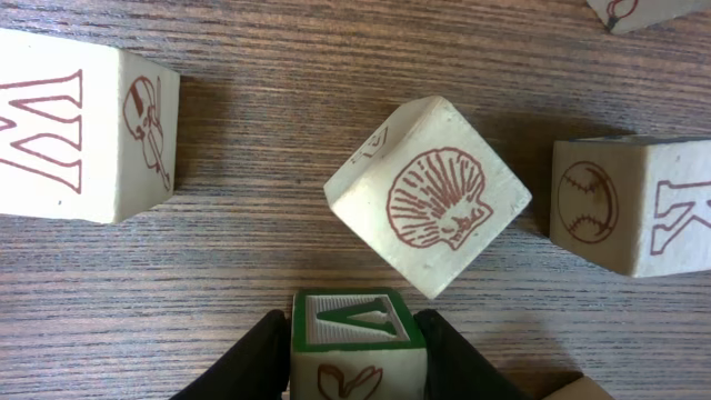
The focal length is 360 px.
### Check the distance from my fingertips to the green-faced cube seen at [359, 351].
about 20 mm

